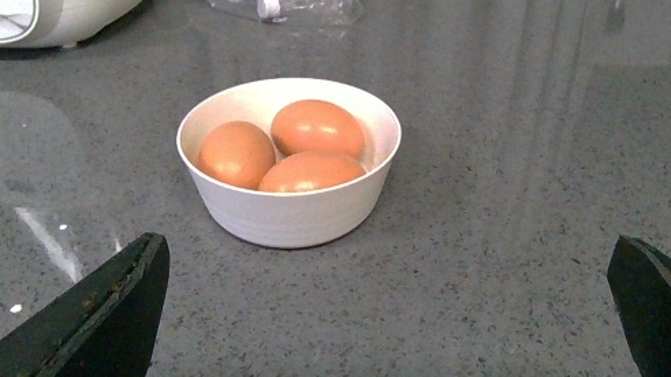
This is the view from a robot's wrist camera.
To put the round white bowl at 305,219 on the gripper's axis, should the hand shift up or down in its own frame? Down.
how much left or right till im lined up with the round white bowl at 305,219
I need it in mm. 23 mm to the left.
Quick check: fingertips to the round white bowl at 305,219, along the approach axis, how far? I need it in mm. 126 mm.
